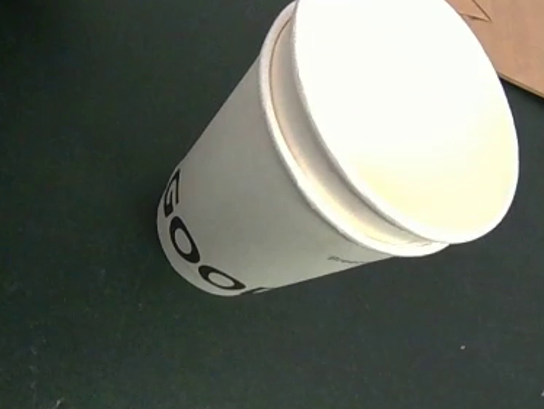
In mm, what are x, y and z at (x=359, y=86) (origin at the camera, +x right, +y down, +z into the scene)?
(24, -32, 159)

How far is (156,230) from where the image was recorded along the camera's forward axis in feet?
0.810

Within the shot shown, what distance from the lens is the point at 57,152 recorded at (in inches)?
9.33

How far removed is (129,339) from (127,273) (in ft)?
0.085

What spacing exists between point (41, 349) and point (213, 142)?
95 millimetres

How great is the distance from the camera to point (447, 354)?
0.311 metres

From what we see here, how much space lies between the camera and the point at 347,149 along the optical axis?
0.144m

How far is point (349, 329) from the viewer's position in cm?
28.1

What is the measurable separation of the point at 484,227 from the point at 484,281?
0.209m

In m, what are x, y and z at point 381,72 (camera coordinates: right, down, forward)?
(0.032, -0.039, 0.169)

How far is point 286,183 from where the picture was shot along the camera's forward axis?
156mm

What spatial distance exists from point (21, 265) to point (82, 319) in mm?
29

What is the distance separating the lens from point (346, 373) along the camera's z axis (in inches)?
10.66

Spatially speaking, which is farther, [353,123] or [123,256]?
[123,256]

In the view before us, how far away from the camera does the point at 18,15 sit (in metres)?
0.250

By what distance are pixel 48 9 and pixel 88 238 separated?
101mm

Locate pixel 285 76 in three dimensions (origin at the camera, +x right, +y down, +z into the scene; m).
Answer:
(0.004, -0.032, 0.147)

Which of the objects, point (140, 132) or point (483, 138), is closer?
point (483, 138)

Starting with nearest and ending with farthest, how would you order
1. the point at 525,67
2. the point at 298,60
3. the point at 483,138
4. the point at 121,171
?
the point at 298,60 → the point at 483,138 → the point at 121,171 → the point at 525,67

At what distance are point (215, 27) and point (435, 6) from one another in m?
0.147

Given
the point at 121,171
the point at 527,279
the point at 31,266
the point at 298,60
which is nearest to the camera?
the point at 298,60

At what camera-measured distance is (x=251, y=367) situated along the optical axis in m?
0.246

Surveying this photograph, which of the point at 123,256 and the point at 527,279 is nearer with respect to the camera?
the point at 123,256
